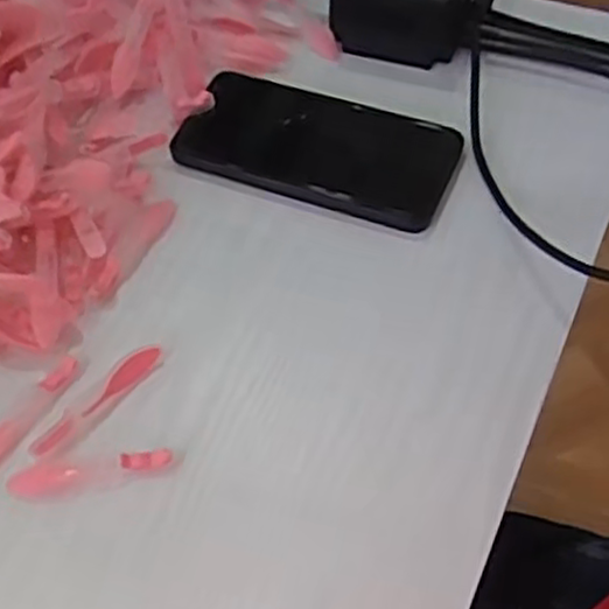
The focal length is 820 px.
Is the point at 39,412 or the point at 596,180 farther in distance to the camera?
the point at 596,180

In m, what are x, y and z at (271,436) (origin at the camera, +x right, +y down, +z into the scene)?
(-0.016, 0.063, 0.380)

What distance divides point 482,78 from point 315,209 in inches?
5.90

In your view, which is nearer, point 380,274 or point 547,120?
point 380,274

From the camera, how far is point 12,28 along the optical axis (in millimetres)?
518

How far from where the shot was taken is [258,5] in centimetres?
56.3

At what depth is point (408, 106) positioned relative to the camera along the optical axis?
0.50 m

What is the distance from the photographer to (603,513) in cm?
112.7

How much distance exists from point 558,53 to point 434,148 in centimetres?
10.9

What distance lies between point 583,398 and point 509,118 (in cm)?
78.6

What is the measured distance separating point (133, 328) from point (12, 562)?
5.28 inches

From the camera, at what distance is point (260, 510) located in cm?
35.1

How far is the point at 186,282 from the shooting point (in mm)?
446

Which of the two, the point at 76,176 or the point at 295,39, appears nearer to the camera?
the point at 76,176

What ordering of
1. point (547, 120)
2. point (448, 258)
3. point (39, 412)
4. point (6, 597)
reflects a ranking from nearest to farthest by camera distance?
point (6, 597)
point (39, 412)
point (448, 258)
point (547, 120)

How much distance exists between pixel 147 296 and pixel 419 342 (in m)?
0.15

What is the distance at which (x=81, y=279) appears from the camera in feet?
1.43

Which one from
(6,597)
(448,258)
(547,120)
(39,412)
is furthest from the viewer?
(547,120)

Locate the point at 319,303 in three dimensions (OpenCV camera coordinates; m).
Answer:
(0.007, 0.000, 0.438)

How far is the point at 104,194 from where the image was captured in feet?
1.49

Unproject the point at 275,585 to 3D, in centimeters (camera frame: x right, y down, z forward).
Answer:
(-1.2, 11.7, 33.2)

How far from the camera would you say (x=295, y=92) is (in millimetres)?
514

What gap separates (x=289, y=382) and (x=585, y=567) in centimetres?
22.5
